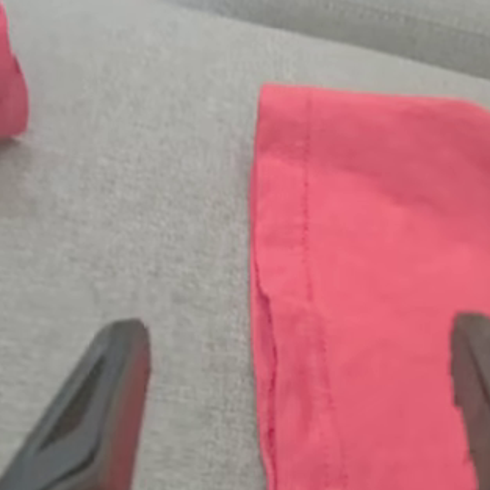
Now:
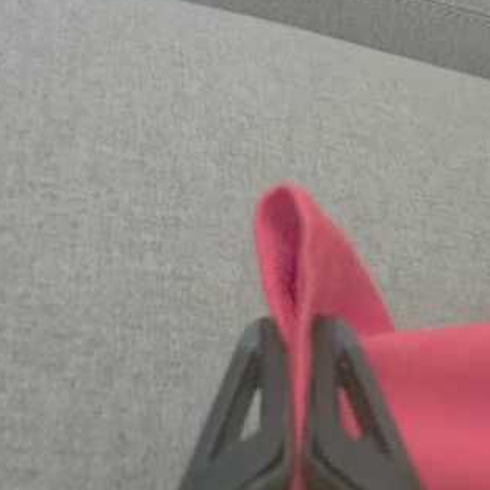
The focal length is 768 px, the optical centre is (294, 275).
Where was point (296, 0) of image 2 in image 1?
[377, 39]
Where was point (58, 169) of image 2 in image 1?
[196, 113]
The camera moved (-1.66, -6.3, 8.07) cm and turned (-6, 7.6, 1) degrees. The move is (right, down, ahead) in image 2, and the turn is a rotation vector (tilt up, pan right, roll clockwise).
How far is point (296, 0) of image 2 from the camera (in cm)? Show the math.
Match in image 1: (377, 39)
Lens distortion: small
Corrected for the turn = (377, 39) rotated by (6, -7.6, -1) degrees = (271, -51)
Shift in y = -51 − 0 = -51 px
Pixels from centre = -51 − 275 = -326 px
Depth = (focal length × move down − pixels from centre × move ahead) ÷ shift = (768 × (-6.3) − (-326) × 8.07) ÷ (-51) = (-4838.4 − (-2630.82)) ÷ (-51) = -2207.58 ÷ (-51) = 43.3 cm
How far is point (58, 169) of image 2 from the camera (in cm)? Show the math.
Match in image 1: (196, 113)
Lens distortion: small
Corrected for the turn = (196, 113) rotated by (6, -7.6, -1) degrees = (82, 24)
Shift in y = 24 − 169 = -145 px
Pixels from centre = 24 − 275 = -251 px
Depth = (focal length × move down − pixels from centre × move ahead) ÷ shift = (768 × (-6.3) − (-251) × 8.07) ÷ (-145) = (-4838.4 − (-2025.57)) ÷ (-145) = -2812.83 ÷ (-145) = 19.4 cm
